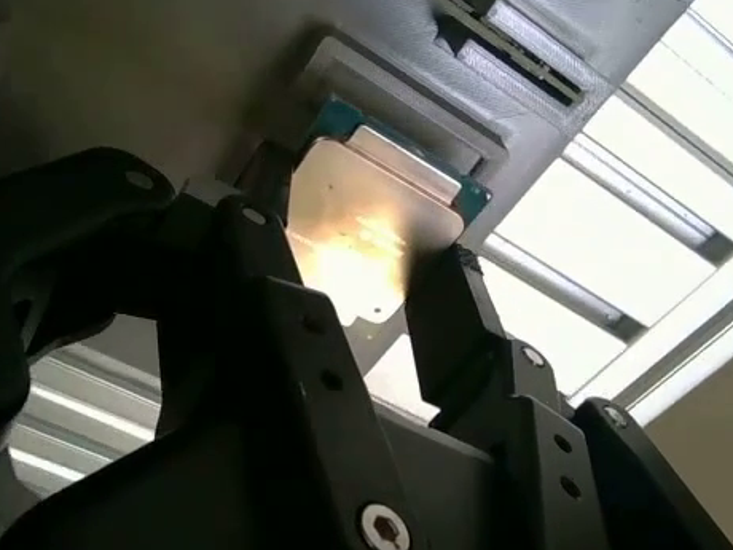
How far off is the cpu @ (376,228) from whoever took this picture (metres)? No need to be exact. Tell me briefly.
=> The cpu @ (376,228) lies at roughly 0.15 m from the camera.
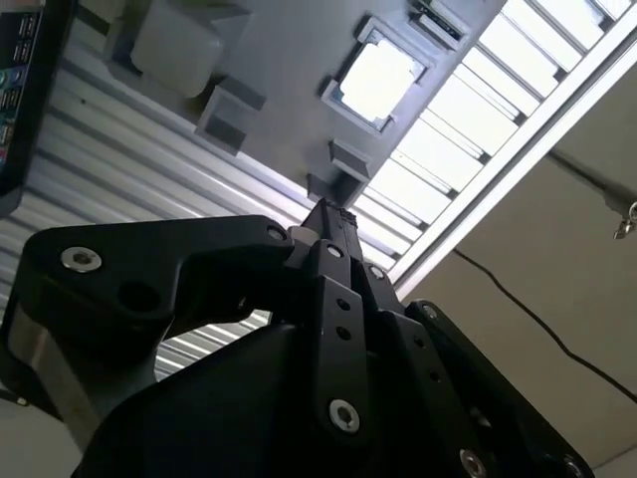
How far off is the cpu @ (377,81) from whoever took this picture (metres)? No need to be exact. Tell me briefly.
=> The cpu @ (377,81) lies at roughly 0.28 m from the camera.
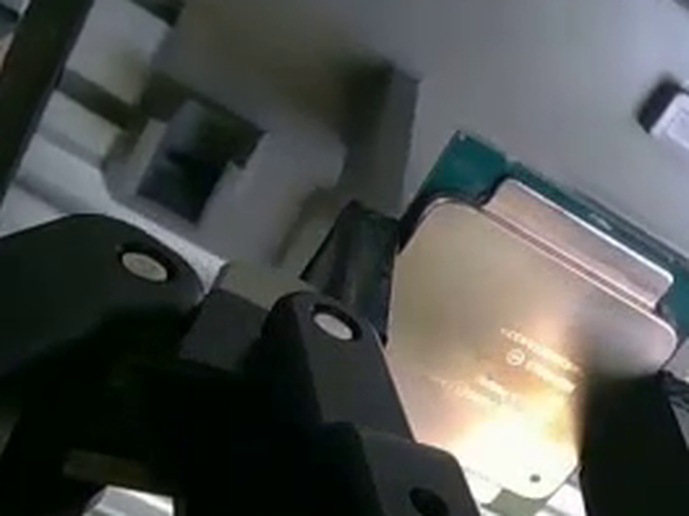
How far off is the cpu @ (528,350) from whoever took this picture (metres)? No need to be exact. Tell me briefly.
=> The cpu @ (528,350) lies at roughly 0.14 m from the camera.
